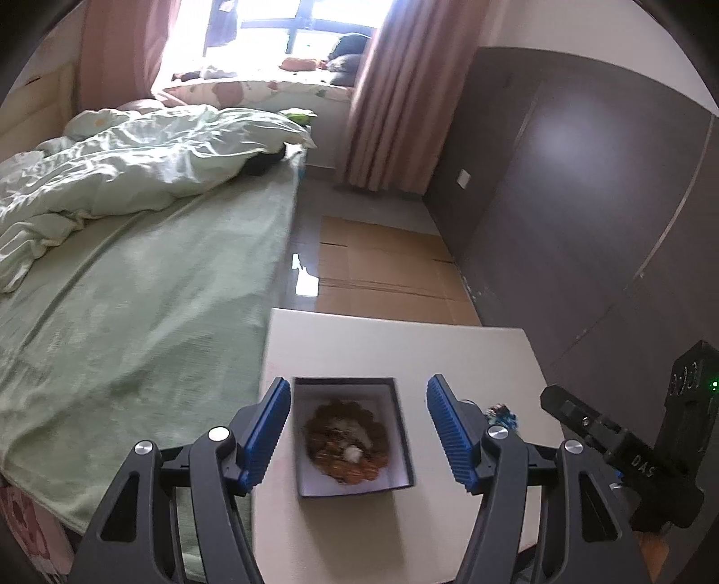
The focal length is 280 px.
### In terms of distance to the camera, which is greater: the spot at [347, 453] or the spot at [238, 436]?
the spot at [347, 453]

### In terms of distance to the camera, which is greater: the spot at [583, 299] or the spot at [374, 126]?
the spot at [374, 126]

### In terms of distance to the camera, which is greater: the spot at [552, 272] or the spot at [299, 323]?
the spot at [552, 272]

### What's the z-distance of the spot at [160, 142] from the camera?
about 66.9 centimeters

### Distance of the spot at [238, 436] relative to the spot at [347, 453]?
about 20.0 centimeters

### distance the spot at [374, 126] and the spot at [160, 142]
about 110.4 centimeters

